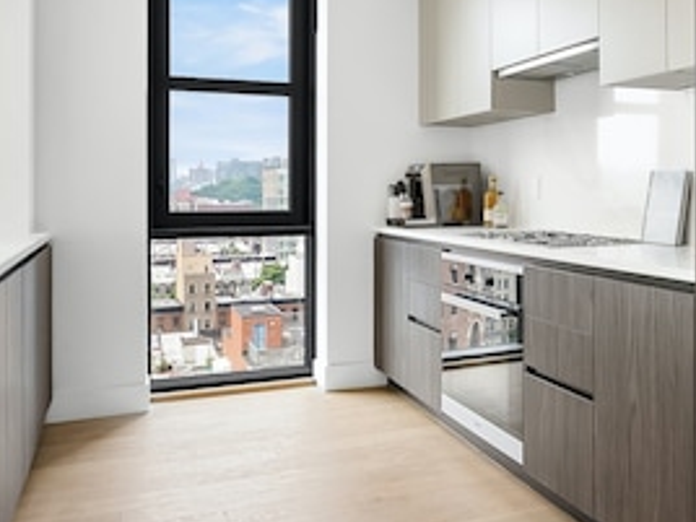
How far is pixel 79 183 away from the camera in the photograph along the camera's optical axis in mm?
4264

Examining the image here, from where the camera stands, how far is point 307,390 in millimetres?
4647

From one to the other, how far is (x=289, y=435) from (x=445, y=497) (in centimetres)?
103

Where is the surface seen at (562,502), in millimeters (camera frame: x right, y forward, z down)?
(754, 2817, 831)

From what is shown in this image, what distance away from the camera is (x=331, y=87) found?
4.48 meters

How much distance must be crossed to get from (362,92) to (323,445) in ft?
6.41

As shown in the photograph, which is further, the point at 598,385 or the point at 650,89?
the point at 650,89

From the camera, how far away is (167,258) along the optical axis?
15.3ft

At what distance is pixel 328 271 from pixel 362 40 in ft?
4.30

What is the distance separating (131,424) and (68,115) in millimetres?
1533

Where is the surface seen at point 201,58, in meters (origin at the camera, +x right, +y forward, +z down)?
(-0.78, 4.57, -1.13)

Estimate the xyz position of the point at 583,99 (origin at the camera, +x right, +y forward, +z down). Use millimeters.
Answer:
(1078, 3525, -737)

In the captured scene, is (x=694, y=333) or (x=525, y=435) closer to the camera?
(x=694, y=333)

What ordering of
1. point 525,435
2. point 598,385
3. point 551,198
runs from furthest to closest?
point 551,198 > point 525,435 > point 598,385

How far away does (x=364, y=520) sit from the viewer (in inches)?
113

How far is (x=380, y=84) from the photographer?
4.56 m

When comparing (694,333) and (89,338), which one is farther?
(89,338)

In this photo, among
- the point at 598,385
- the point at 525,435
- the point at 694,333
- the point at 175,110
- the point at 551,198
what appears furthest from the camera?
the point at 175,110

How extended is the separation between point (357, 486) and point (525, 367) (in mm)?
793

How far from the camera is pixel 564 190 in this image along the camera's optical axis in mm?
3710

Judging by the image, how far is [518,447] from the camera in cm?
301

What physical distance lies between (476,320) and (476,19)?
4.98 ft

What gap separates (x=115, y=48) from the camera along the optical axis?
167 inches
